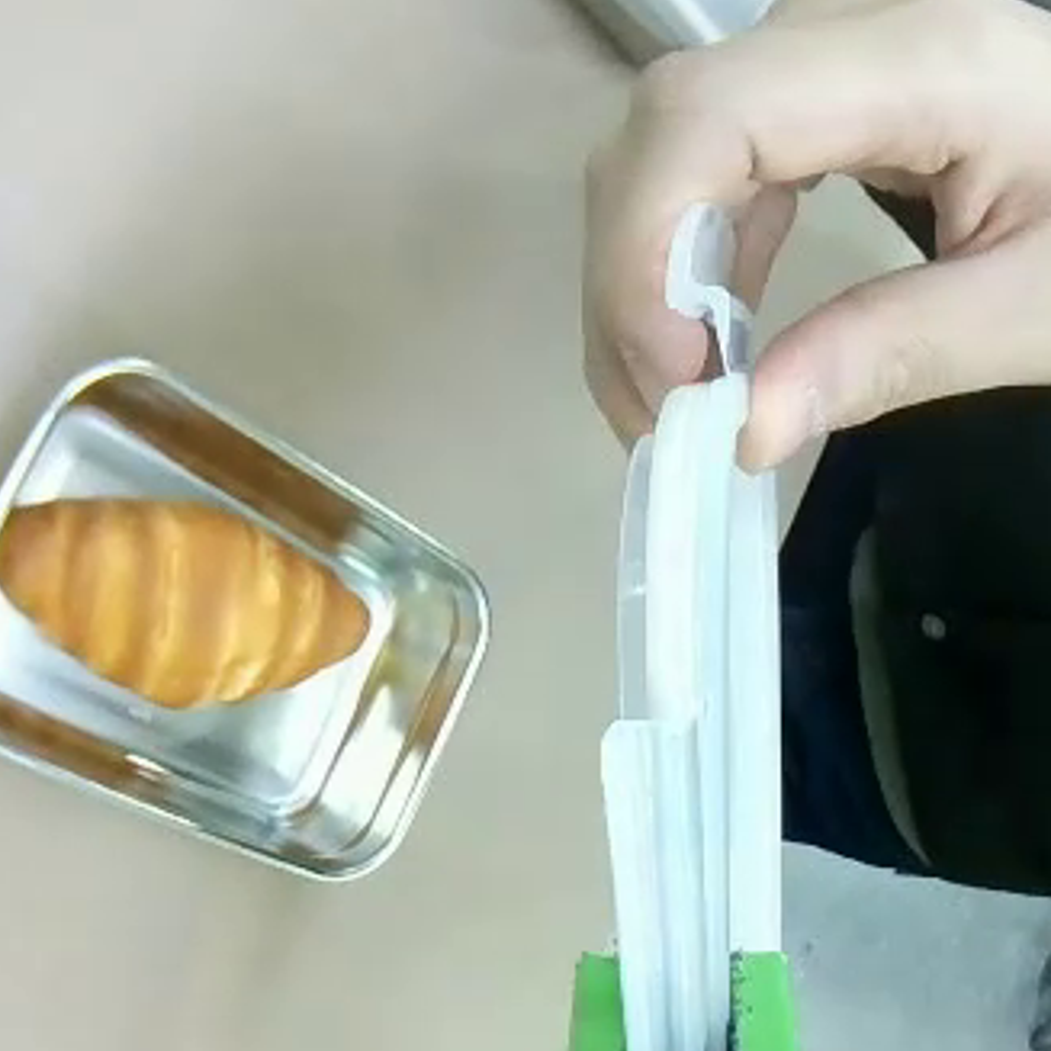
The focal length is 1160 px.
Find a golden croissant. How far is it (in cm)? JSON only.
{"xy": [184, 602], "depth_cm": 36.6}
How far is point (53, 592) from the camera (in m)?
0.345
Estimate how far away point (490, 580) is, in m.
0.501
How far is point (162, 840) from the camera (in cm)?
41.3
